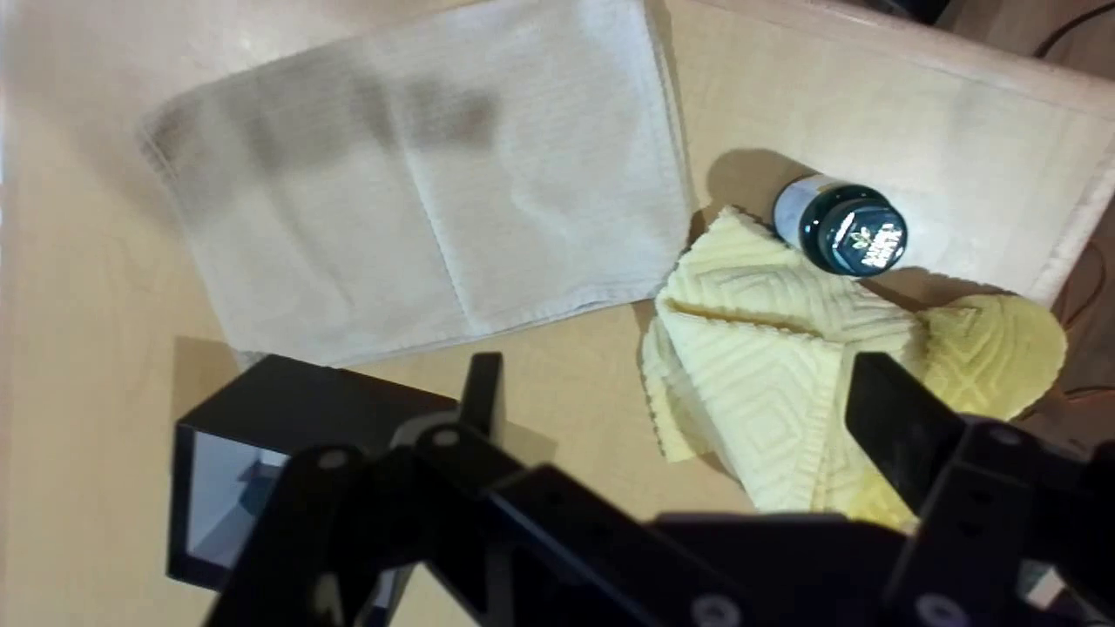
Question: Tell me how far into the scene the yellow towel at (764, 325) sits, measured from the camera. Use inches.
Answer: 15.5 inches

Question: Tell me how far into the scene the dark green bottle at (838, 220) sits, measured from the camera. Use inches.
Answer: 12.8 inches

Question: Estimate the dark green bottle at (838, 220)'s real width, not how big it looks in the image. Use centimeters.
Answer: 4.8 centimeters

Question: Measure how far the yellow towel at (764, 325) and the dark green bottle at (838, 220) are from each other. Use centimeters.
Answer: 9.0 centimeters

